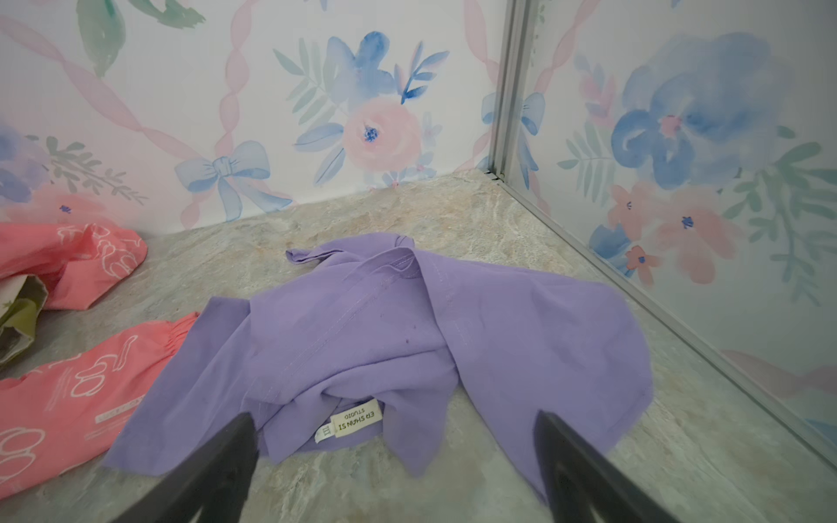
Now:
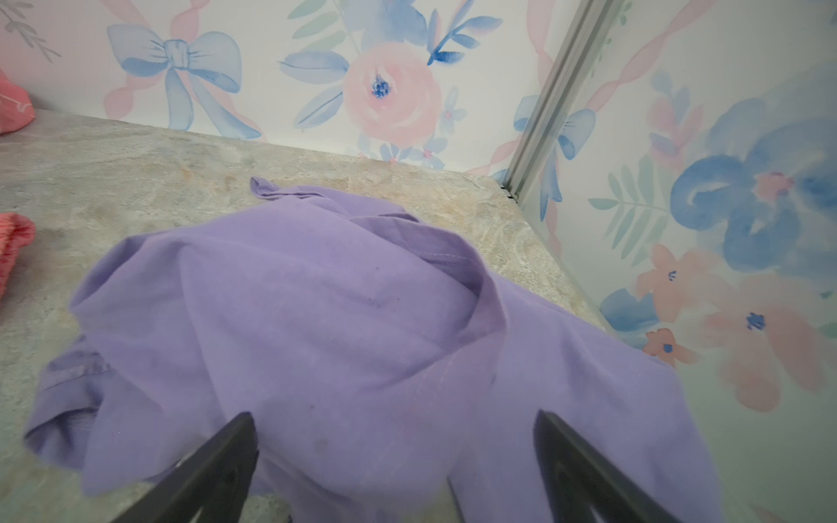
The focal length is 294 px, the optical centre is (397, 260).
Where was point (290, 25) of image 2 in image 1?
[295, 117]
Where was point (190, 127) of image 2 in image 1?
[241, 214]
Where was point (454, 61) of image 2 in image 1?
[420, 93]
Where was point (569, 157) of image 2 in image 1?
[534, 133]
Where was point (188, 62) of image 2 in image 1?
[231, 169]
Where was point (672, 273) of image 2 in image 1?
[629, 204]
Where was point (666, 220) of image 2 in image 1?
[614, 165]
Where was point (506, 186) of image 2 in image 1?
[492, 169]
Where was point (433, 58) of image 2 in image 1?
[404, 97]
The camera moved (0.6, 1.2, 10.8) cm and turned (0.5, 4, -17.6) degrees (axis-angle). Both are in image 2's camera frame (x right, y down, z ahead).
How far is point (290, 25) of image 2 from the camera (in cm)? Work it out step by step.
In image 1: (295, 117)
Lens distortion: small, but non-square pixels can throw off triangulation
Depth by eye ≈ 35.9 cm
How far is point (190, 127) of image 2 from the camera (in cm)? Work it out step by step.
In image 1: (241, 214)
Lens distortion: small
Without the rotation = (241, 214) rotated by (-0.5, -4, 17.6) degrees = (236, 165)
Parallax in x = 236 − 190 = 46 px
Pixels from centre = 236 − 397 = -161 px
Depth = (focal length × move right − pixels from centre × move ahead) ÷ parallax = (294 × 0.6 − (-161) × 10.8) ÷ 46 = (176.4 − (-1738.8)) ÷ 46 = 1915.2 ÷ 46 = 41.6 cm
